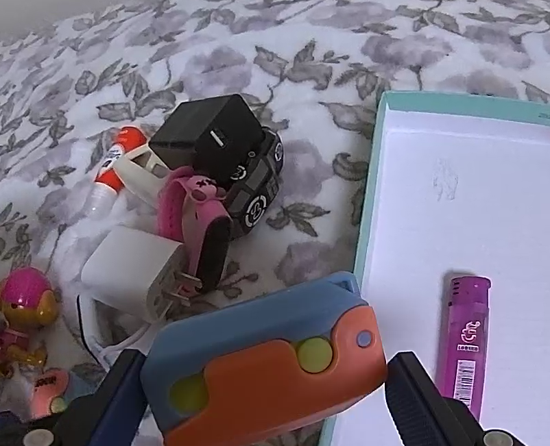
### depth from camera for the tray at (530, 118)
I'd estimate 21.7cm.

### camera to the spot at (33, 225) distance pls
I'd say 29.5cm.

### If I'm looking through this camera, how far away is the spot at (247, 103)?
That's 30.6cm.

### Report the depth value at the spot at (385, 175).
Somewhere near 24.1cm.

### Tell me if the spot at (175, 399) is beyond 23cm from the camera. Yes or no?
no

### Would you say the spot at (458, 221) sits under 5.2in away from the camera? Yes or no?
no

